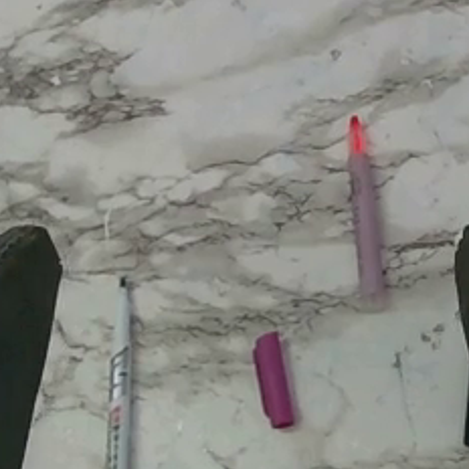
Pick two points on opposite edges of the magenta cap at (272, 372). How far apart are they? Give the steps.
Actual span ≈ 4.3 cm
Edge pixels: (265, 335), (284, 428)
Span in pixels = √((284 - 265)² + (428 - 335)²) = 95 px
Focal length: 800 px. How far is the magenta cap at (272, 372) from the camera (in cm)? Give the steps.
Distance from the camera = focal length × actual span / span in pixels = 800 × 4.3 / 95 = 36.2 cm
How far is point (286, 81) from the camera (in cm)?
45.4
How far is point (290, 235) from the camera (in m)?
0.406
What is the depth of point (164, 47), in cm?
49.6
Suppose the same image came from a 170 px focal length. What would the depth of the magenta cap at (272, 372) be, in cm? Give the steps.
Distance from the camera = focal length × actual span / span in pixels = 170 × 4.3 / 95 = 7.7 cm
